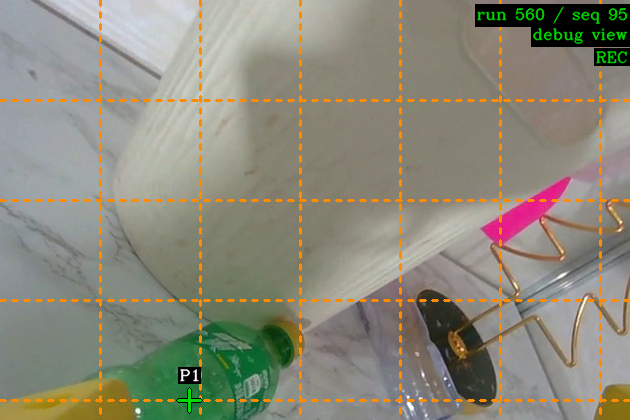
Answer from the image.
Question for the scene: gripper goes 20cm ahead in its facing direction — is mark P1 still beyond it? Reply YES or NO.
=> NO
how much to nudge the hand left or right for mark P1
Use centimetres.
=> left: 8.4
